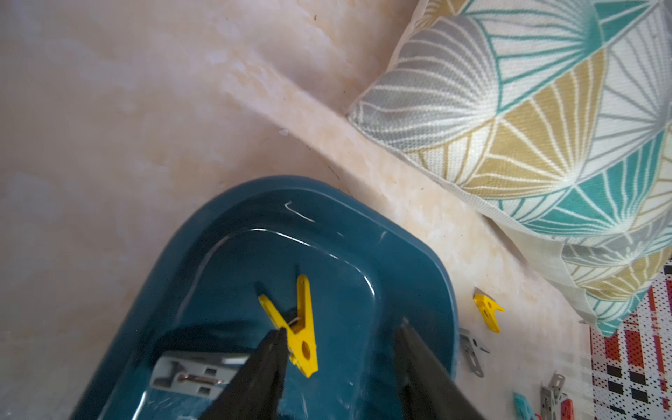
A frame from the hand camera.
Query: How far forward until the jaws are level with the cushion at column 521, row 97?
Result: Roughly 64 millimetres.
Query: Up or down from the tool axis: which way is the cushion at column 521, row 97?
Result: Up.
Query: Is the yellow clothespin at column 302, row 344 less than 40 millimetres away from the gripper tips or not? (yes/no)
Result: No.
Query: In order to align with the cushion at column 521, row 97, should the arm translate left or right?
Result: Right.
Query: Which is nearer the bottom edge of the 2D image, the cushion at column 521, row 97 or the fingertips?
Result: The fingertips.
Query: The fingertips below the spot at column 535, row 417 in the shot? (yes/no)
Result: No.
